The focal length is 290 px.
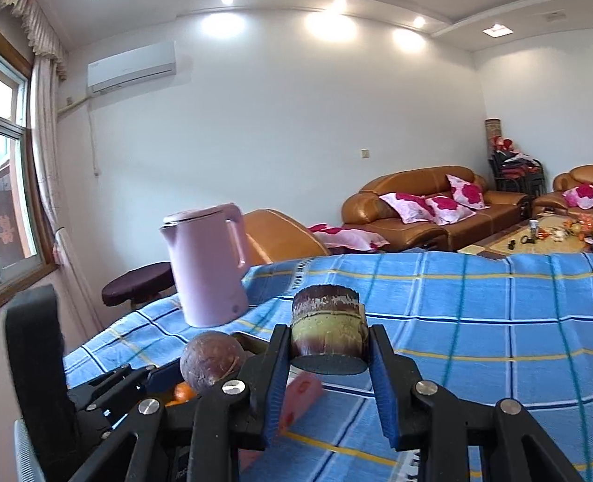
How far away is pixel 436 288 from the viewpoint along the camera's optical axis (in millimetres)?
403

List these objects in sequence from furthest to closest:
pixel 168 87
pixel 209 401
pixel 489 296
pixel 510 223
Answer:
pixel 510 223
pixel 168 87
pixel 489 296
pixel 209 401

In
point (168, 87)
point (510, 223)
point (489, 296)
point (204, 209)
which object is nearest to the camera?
point (489, 296)

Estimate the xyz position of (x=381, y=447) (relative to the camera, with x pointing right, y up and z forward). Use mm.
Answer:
(71, -181, 195)

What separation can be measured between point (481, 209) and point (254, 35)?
2874mm

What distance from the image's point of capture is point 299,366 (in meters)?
0.11

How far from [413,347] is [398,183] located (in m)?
2.60

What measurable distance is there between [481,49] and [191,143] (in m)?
4.44

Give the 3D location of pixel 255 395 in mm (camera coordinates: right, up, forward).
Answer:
(-13, -44, 73)

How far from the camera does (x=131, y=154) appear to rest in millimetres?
2010

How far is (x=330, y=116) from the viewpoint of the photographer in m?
2.60

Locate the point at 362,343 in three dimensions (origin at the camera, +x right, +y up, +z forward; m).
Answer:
(0.024, -0.038, 0.100)

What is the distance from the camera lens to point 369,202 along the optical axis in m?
2.50

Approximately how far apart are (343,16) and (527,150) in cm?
308.1

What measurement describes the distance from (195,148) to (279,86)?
96.1 cm

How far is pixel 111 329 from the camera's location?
49.4 centimetres

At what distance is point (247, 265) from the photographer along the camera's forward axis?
63.4 centimetres

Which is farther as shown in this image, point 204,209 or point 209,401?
point 204,209

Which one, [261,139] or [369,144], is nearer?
[261,139]

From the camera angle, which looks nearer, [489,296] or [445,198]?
[489,296]

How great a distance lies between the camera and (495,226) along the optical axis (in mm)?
2244

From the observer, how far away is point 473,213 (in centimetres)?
238.7

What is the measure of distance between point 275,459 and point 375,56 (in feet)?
11.52
